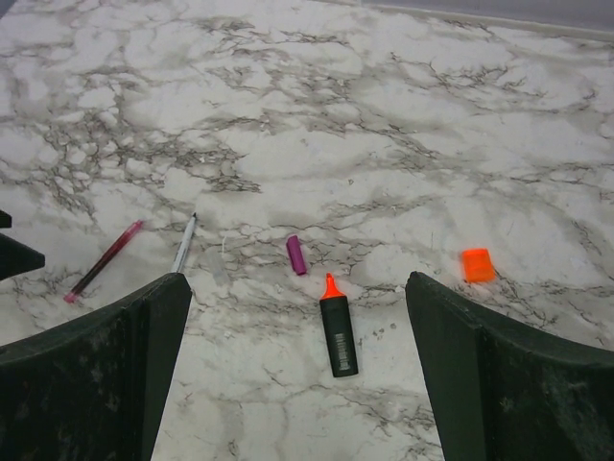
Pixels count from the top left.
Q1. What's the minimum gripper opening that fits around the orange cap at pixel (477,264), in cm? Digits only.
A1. 3

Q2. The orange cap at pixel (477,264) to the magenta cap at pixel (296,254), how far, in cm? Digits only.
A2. 18

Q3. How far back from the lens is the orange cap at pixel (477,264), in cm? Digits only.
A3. 37

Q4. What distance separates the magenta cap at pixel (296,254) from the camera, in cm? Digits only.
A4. 39

